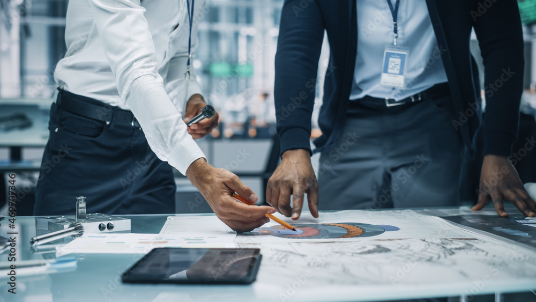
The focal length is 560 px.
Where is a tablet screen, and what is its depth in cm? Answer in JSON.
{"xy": [196, 266], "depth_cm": 90.0}
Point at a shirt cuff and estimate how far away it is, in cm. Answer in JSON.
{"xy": [185, 155], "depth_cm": 122.9}
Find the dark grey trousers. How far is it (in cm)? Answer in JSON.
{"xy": [393, 158], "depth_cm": 164.7}
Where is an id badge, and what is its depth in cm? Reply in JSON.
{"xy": [394, 66], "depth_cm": 161.1}
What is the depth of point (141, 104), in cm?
125.6
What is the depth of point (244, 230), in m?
1.190
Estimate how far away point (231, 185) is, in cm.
116.7
